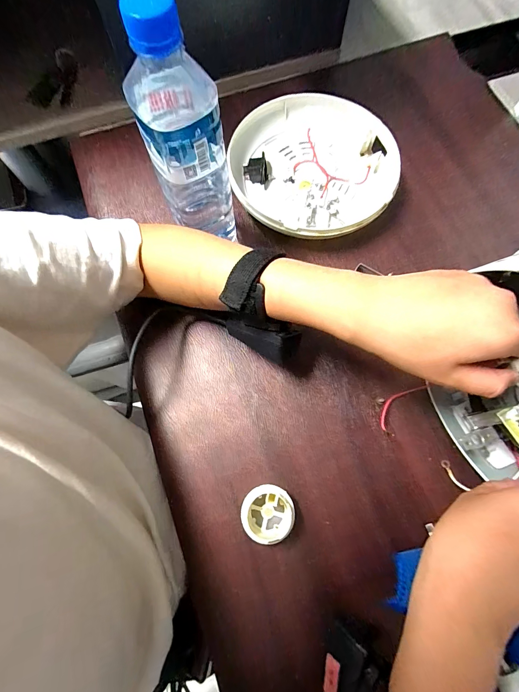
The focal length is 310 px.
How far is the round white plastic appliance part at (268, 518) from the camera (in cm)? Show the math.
Edge pixels: (267, 484), (267, 546)
True span ≈ 5.8 cm
Span in the image = 546 - 484 = 62 px
Depth = focal length × true span / span in the image = 310 × 5.8 / 62 = 29.0 cm
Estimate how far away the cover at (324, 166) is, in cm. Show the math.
Edge pixels: (228, 166), (401, 166)
True span ≈ 21.3 cm
Span in the image = 401 - 228 = 173 px
Depth = focal length × true span / span in the image = 310 × 21.3 / 173 = 38.2 cm
